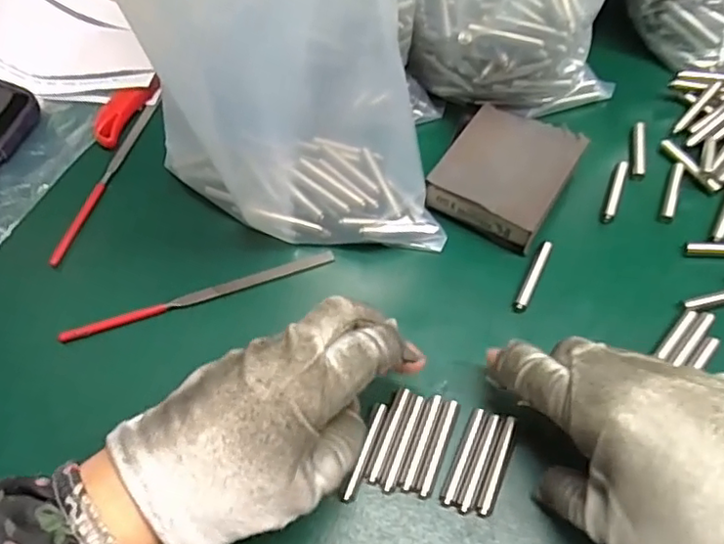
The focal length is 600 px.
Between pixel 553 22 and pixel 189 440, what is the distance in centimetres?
31.0

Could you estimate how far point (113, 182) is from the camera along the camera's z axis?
0.399 metres

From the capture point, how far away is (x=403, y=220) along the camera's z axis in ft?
1.153

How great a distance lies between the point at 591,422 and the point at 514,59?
0.238 meters

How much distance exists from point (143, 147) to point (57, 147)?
0.228 ft

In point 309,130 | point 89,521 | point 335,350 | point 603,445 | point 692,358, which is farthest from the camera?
point 309,130

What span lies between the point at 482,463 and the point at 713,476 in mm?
106

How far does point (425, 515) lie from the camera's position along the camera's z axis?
0.276 m

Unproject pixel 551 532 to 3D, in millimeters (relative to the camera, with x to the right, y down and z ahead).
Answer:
(86, 118, 272)

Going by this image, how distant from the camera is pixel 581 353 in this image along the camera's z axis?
0.256 meters

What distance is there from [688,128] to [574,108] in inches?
3.00

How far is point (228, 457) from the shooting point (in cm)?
21.7

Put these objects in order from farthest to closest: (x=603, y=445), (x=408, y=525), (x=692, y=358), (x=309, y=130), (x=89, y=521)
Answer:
(x=309, y=130) → (x=692, y=358) → (x=408, y=525) → (x=603, y=445) → (x=89, y=521)

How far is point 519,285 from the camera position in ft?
1.131

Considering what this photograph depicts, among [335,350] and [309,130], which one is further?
[309,130]

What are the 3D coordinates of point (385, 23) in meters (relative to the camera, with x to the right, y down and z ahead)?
(0.012, -0.128, 0.311)

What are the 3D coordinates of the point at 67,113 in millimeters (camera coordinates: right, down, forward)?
(-216, -116, 443)

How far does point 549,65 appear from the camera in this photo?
384mm

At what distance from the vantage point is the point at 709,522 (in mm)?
196

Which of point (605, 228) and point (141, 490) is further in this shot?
point (605, 228)

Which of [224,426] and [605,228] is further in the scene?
[605,228]

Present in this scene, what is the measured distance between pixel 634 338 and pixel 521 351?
90mm

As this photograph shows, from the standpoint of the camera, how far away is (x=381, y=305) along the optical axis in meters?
0.346
